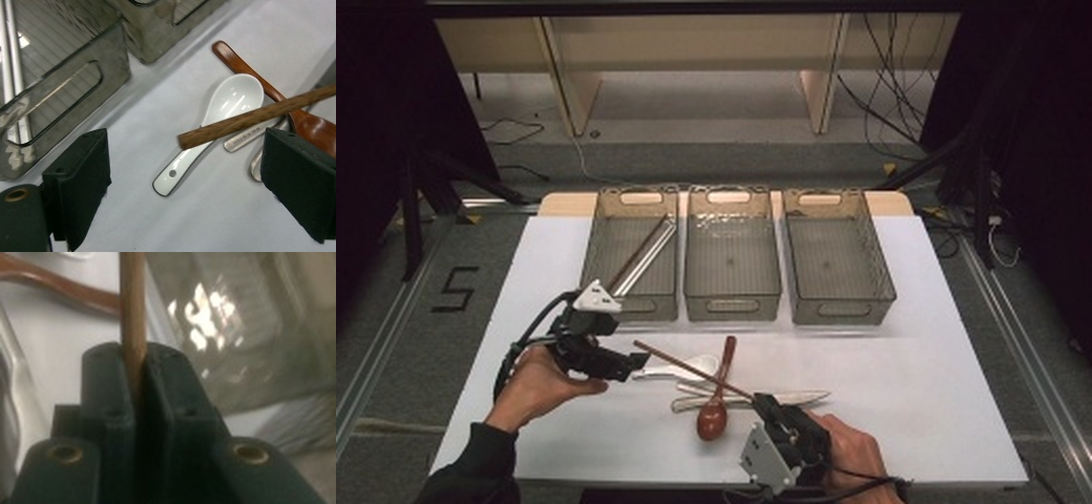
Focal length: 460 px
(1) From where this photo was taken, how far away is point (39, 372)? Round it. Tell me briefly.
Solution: Roughly 7 in from the viewpoint.
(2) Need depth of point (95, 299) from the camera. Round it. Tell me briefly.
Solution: Approximately 9 in.
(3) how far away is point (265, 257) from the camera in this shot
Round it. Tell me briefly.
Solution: Maybe 10 in.
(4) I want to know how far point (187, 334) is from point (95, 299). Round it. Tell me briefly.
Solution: Around 3 in.
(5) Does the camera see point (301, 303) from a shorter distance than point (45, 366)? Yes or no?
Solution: No.
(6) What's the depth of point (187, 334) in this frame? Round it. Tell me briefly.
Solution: It's about 11 in away.
